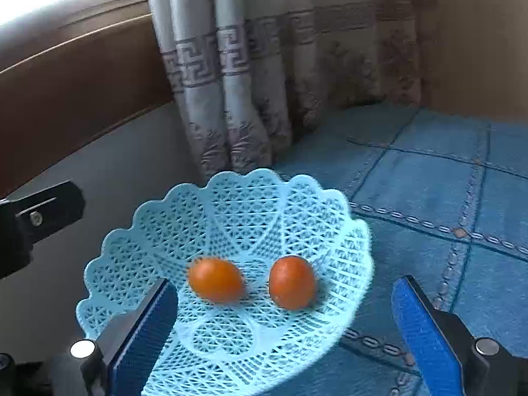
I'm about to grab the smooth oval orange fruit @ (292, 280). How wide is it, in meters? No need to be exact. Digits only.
0.03
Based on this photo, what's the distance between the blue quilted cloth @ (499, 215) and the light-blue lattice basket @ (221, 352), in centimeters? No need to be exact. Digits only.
27
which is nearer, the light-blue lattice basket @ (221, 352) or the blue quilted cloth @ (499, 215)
light-blue lattice basket
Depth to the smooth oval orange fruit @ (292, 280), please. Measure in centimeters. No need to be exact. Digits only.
21
